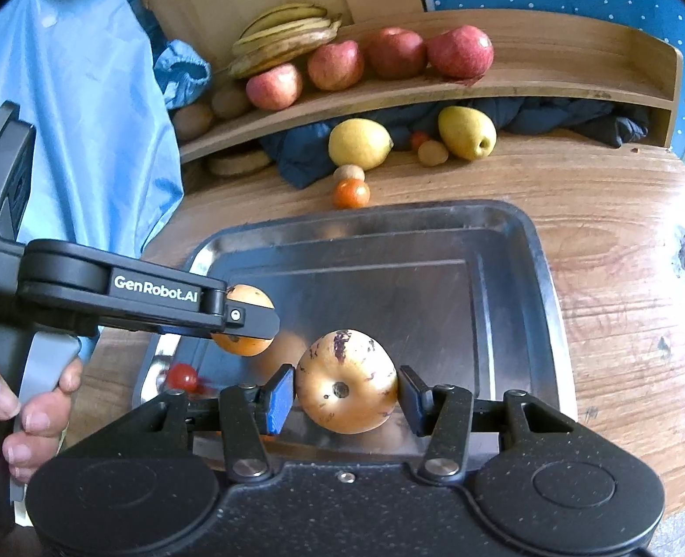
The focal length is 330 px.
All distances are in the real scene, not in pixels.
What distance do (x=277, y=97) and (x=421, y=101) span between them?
154mm

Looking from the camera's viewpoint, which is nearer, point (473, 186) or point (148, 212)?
point (473, 186)

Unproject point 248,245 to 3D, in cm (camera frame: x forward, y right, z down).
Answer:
(29.7, -8.7, -3.1)

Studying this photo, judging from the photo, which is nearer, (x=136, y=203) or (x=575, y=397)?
(x=575, y=397)

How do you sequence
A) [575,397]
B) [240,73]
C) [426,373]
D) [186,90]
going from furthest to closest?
[186,90] → [240,73] → [426,373] → [575,397]

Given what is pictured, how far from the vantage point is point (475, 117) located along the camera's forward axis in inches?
10.14

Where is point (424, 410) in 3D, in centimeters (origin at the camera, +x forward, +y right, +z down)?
(9.2, 2.5, 4.0)

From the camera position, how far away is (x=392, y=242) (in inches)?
9.88

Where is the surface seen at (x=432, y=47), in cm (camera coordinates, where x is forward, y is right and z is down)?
(26.3, 9.0, -23.6)

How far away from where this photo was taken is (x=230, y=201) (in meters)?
0.372

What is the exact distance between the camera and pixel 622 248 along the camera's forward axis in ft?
0.599

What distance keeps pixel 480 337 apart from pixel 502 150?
0.710 feet

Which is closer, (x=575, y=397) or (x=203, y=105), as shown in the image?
(x=575, y=397)

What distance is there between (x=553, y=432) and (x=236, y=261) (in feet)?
0.920

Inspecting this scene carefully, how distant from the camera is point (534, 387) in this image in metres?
0.151

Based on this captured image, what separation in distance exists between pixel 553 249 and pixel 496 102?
6.88 inches

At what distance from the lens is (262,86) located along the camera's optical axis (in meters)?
0.306

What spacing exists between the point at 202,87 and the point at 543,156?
0.415m

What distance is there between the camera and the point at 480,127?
10.01 inches

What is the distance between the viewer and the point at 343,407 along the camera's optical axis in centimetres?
12.2

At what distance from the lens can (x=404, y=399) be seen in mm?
109

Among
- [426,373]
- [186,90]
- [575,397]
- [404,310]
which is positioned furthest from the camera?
[186,90]

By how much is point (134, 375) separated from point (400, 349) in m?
0.232
